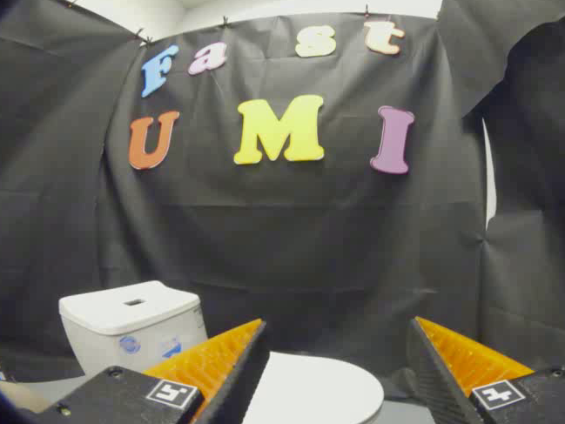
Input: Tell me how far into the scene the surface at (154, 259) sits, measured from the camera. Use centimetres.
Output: 113
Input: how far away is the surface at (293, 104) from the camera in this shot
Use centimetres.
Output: 110
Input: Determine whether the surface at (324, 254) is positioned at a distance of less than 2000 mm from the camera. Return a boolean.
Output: true
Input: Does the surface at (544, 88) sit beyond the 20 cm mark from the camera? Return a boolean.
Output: true
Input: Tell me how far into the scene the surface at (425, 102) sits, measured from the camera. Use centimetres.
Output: 99
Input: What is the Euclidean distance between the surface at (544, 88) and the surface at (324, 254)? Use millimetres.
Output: 957
